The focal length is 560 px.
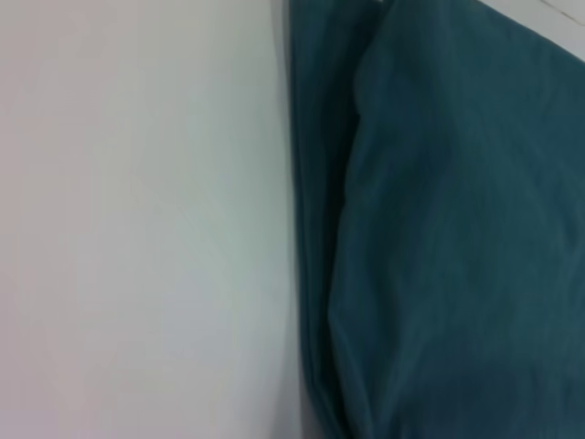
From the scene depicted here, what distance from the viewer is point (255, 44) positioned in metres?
0.24

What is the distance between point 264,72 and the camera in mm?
236

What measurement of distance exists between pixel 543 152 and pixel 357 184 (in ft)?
0.38

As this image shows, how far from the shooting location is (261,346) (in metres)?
0.20

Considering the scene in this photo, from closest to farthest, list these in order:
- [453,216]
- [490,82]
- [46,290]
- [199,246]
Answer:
[46,290] < [199,246] < [453,216] < [490,82]

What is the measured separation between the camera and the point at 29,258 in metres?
0.17

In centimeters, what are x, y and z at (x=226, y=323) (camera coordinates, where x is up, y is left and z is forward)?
(-3.5, 2.1, 19.4)

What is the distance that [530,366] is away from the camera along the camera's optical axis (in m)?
0.25

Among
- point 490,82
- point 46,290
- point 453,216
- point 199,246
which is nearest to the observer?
point 46,290

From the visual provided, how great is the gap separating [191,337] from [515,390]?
0.15 metres

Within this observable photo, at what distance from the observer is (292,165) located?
230 millimetres

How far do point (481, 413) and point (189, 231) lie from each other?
0.14m

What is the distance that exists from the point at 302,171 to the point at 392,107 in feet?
0.15

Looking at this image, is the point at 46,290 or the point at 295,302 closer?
the point at 46,290

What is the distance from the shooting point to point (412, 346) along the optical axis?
21.5 cm

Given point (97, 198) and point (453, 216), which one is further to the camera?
point (453, 216)

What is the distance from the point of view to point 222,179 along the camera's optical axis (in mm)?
210

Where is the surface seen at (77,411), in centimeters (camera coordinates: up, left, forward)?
(-5.4, 6.0, 16.2)

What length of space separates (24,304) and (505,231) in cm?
18.8

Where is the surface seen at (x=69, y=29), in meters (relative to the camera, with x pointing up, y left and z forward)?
(0.067, 0.075, 0.195)

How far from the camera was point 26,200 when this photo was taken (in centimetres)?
17.2

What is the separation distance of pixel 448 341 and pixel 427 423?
3.3 centimetres
